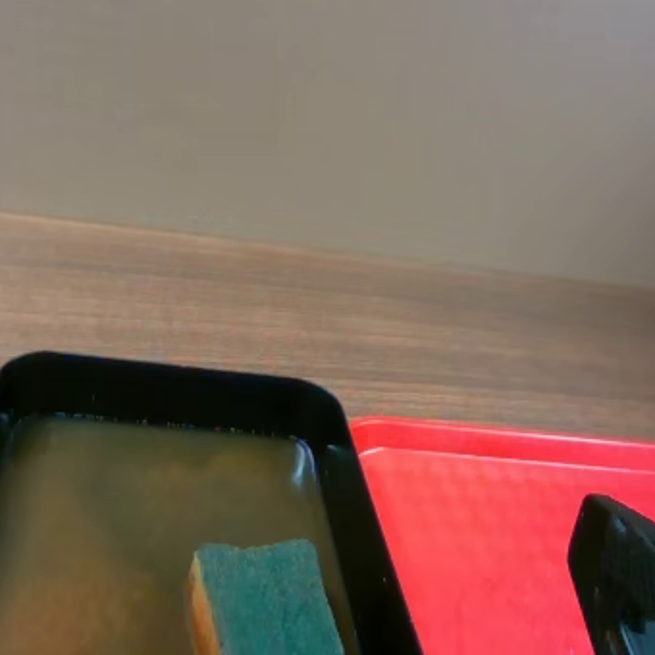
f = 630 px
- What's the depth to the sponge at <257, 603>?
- 244 mm
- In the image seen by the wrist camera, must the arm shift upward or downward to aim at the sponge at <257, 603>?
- down
